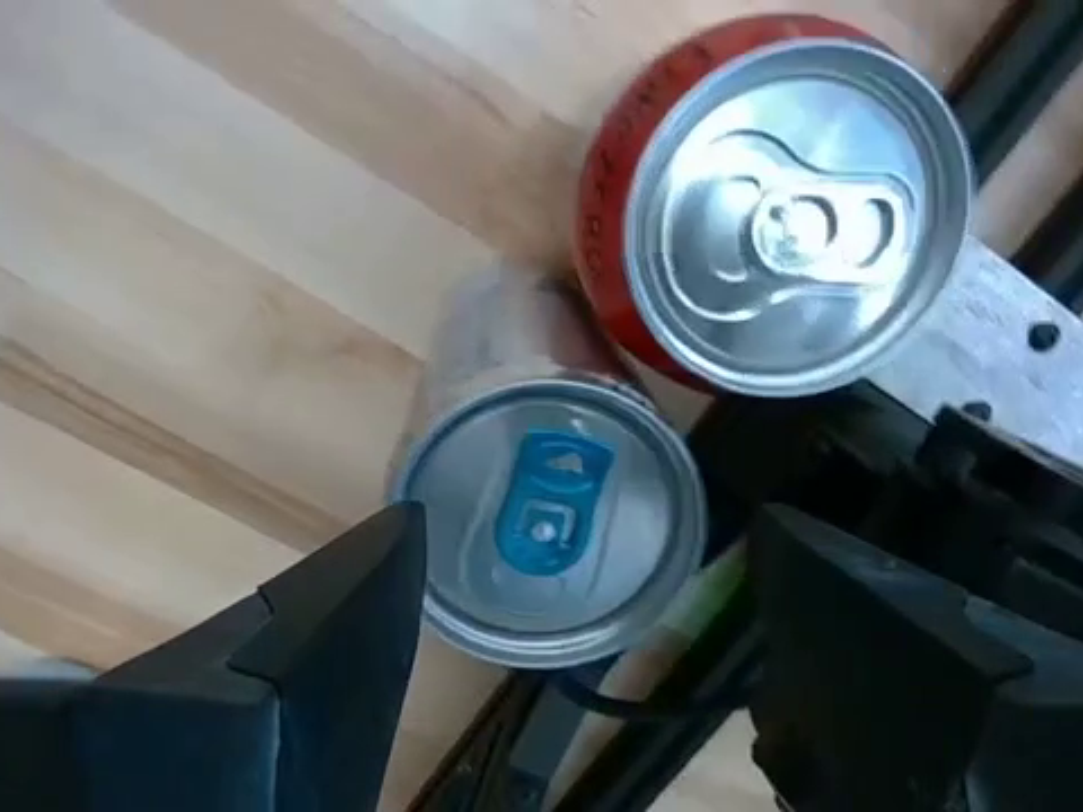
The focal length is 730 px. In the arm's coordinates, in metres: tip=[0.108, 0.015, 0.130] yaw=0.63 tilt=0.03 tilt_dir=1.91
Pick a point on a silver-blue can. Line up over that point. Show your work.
Silver-blue can: at (549, 519)
Spot straight below the gripper: (585, 503)
Gap right in the picture: about -0.006 m
Gap up in the picture: about -0.003 m
Picture right, in the arm's axes = (cos(yaw), sin(yaw)) = (cos(0.63), sin(0.63)) = (0.808, 0.589)
Picture up, in the arm's axes = (-sin(yaw), cos(yaw)) = (-0.589, 0.808)
Move = gap right * picture right + gap up * picture up = -0.006 * (0.808, 0.589) + (-0.003) * (-0.589, 0.808) = (-0.003, -0.006) m
Target = tip + move = (0.108, 0.015) + (-0.003, -0.006) = (0.105, 0.009) m
Distance to move = sqrt((-0.003)^2 + (-0.006)^2) = 0.007 m
Lined up before moving (within 0.02 m)? 0.007 < 0.02, so yes
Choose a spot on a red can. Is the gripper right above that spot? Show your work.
Red can: at (779, 206)
Spot straight below the gripper: (585, 503)
Gap right in the picture: about 0.029 m
Gap up in the picture: about 0.047 m
Picture right, in the arm's axes = (cos(yaw), sin(yaw)) = (cos(0.63), sin(0.63)) = (0.808, 0.589)
Picture up, in the arm's axes = (-sin(yaw), cos(yaw)) = (-0.589, 0.808)
Move = gap right * picture right + gap up * picture up = 0.029 * (0.808, 0.589) + 0.047 * (-0.589, 0.808) = (-0.004, 0.055) m
Target = tip + move = (0.108, 0.015) + (-0.004, 0.055) = (0.104, 0.070) m
Distance to move = sqrt((-0.004)^2 + 0.055^2) = 0.055 m
Lined up (within 0.02 m)? 0.055 >= 0.02, so no
